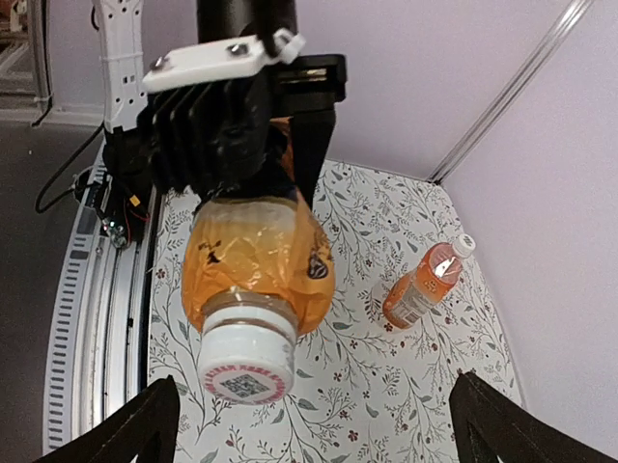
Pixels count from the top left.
Input: A lid slides in horizontally and hides the bottle near (421, 288) only after hiding the white cap near (245, 364). From which side of the image does it enter: right or left?
Output: left
Input: To make the bottle near (421, 288) as far from the camera as the white cap near (245, 364), which way would the bottle near (421, 288) need to move, away from the camera or toward the camera?
Output: toward the camera
Input: If the frame were rotated by two half-turns, where would the bottle near (421, 288) sit relative to the white cap near (245, 364), left or right?
Output: right
Input: In 'the white cap near (245, 364) is ___ the camera than the bottle near (421, 288)', which phrase, closer to or farther from, would make the sentence right?
Output: closer to
